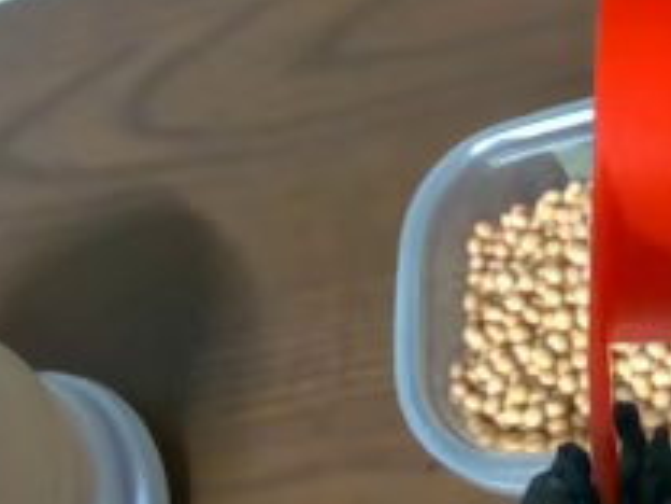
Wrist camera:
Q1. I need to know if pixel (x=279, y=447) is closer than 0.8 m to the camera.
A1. yes

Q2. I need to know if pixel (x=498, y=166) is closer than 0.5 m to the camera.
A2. yes

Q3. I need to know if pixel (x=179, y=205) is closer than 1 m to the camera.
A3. yes

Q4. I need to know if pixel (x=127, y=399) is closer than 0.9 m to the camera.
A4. yes

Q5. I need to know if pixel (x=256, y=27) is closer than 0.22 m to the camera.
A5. no

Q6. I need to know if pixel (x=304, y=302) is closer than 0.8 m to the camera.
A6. yes

